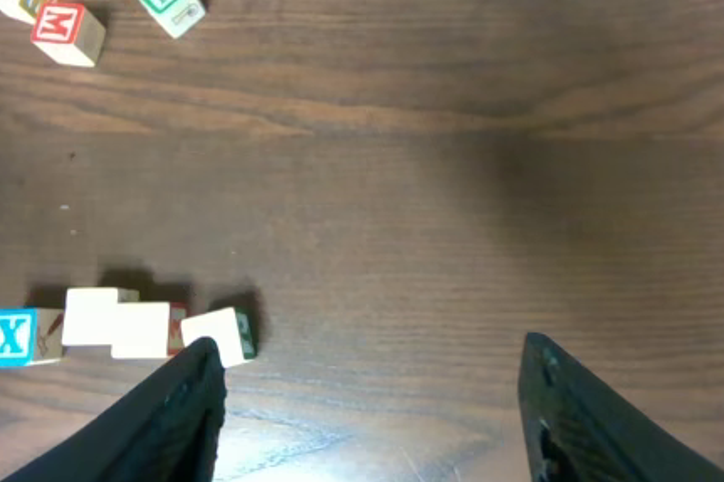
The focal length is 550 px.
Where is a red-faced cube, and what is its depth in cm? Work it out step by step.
Pixel: (69, 31)
Edges: (60, 63), (75, 3)
Span in the image = √((75 − 60)² + (63 − 3)²) = 62 px
Physical span ≈ 4.3 cm
Distance = focal length × physical span ÷ span in the image = 550 × 4.3 ÷ 62 = 38.1 cm
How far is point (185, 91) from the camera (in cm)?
36.9
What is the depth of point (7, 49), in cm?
38.5
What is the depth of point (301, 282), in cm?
33.2
